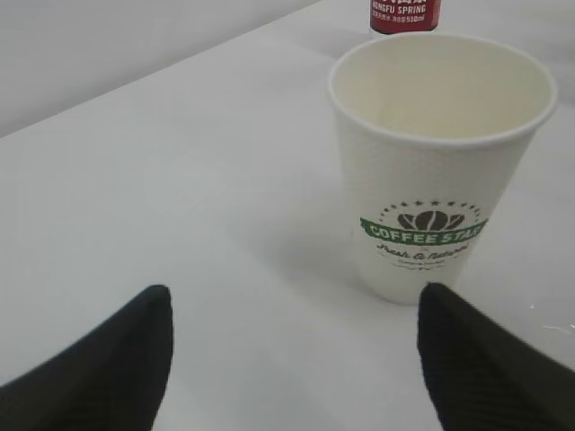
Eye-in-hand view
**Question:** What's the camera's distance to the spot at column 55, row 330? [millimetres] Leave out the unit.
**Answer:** 241

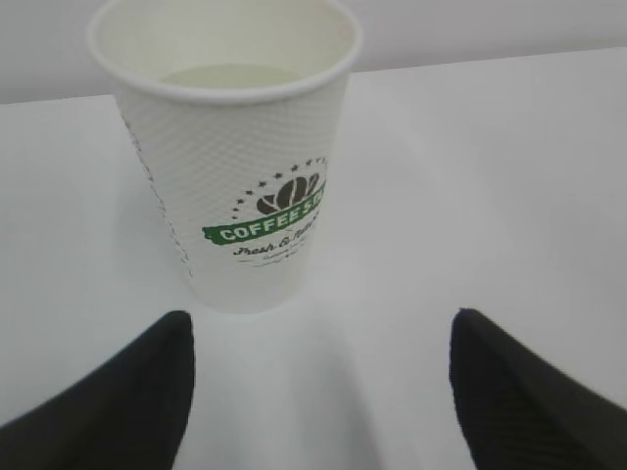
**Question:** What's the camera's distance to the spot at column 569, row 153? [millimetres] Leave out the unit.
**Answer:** 315

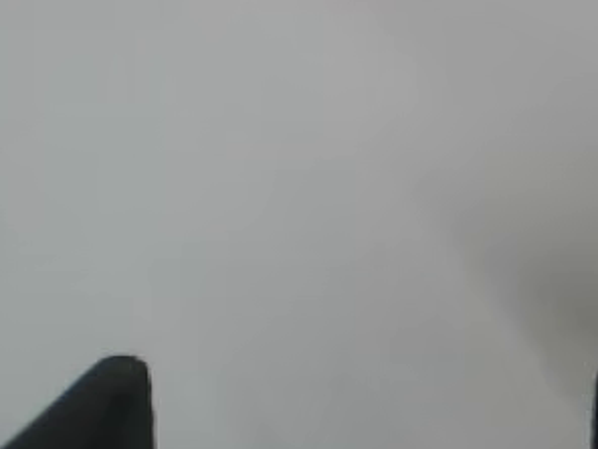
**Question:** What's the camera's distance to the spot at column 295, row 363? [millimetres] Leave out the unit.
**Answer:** 250

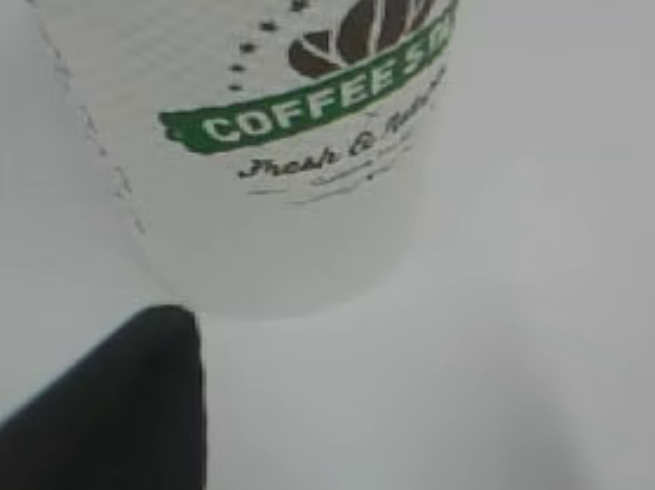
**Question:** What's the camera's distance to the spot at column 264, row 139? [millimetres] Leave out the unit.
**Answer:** 175

